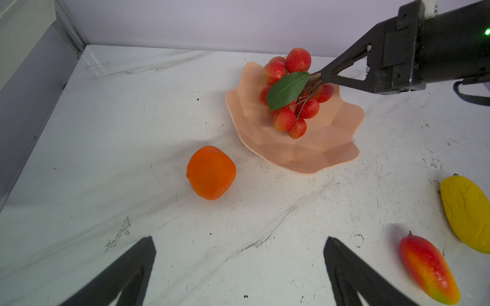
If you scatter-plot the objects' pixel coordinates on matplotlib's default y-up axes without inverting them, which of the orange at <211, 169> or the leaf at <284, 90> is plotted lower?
the leaf
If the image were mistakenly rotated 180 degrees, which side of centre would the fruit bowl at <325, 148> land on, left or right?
left
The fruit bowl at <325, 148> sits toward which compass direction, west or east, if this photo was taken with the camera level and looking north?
east
